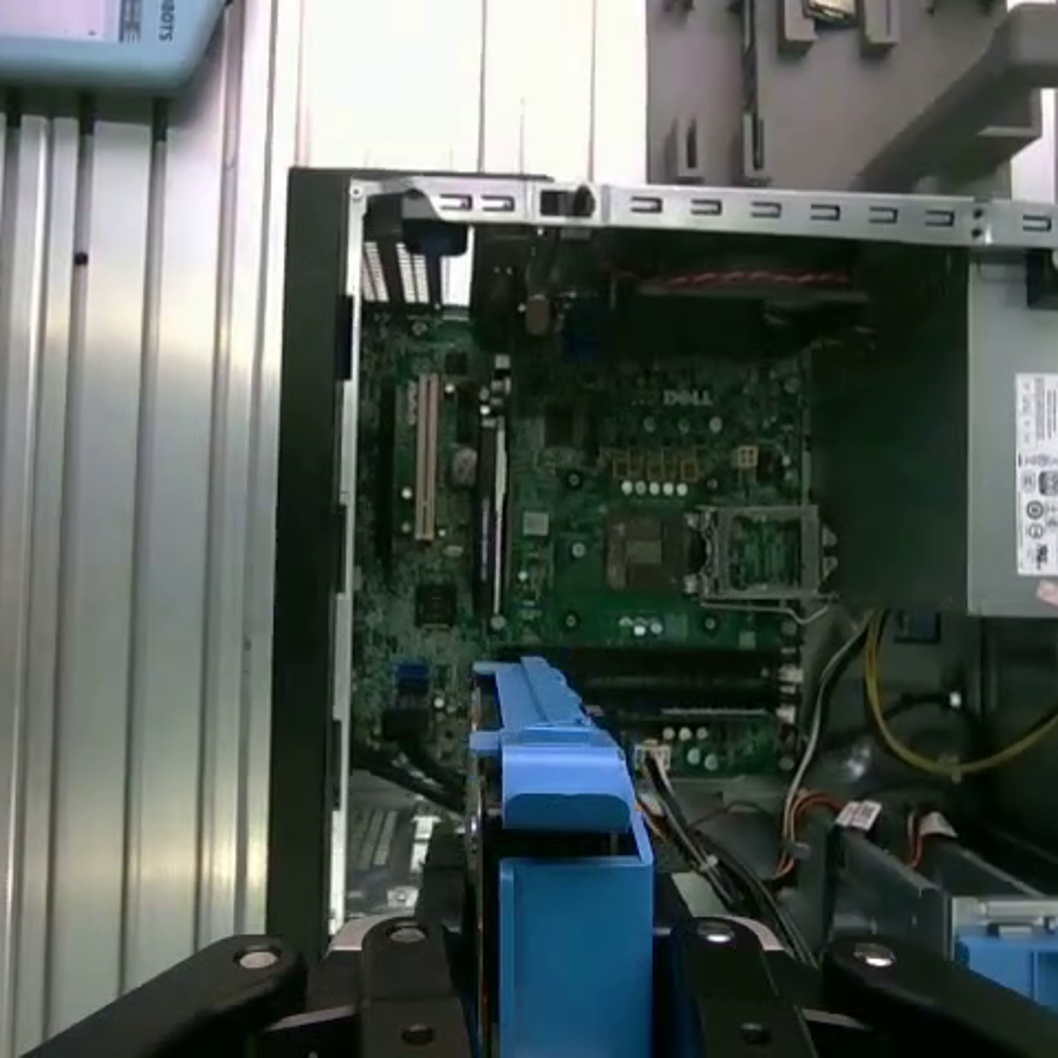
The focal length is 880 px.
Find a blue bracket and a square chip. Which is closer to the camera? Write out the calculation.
Blue bracket: at (574, 913), depth ≈ 12.0 cm
Square chip: at (642, 541), depth ≈ 46.6 cm
Compare the depths: 12.0 < 46.6
Closer to the camera: blue bracket
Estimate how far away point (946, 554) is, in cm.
34.6
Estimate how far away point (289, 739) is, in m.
0.301
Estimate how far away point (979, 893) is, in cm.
34.0
